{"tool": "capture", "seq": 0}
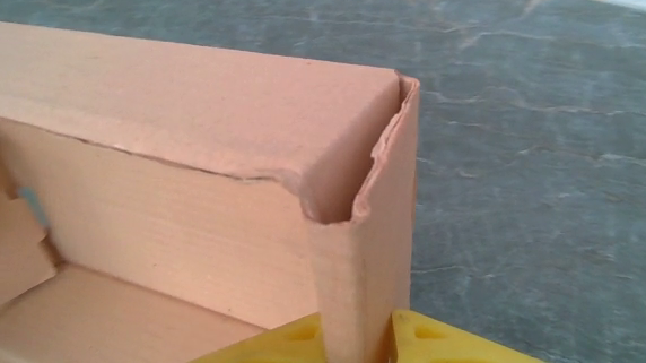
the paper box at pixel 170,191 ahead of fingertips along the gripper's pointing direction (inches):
2.0
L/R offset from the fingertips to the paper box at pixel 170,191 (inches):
left: 2.4
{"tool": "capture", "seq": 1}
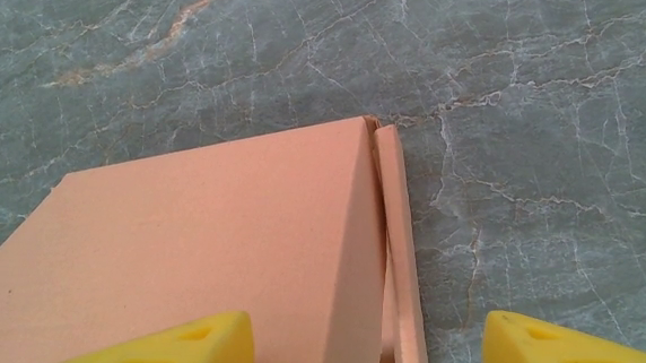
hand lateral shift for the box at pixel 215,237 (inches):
left: 1.8
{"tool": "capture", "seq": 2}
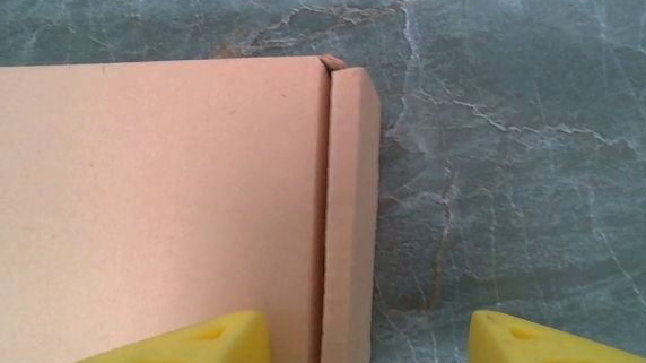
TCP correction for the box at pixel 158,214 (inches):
left: 1.9, then up: 0.7
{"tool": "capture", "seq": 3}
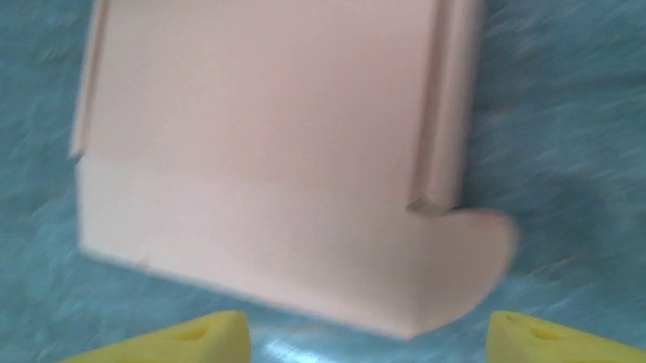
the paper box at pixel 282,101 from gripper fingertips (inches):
3.2
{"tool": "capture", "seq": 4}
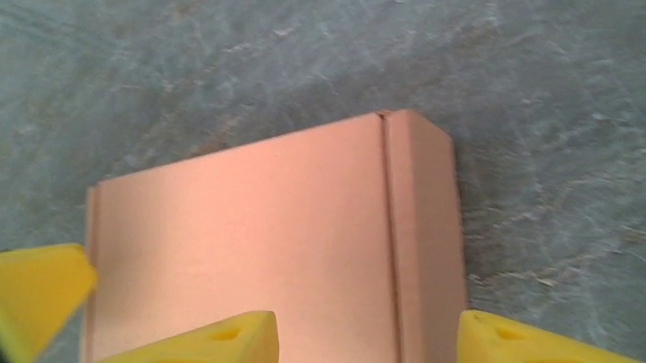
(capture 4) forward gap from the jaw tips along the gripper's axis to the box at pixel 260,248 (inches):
1.7
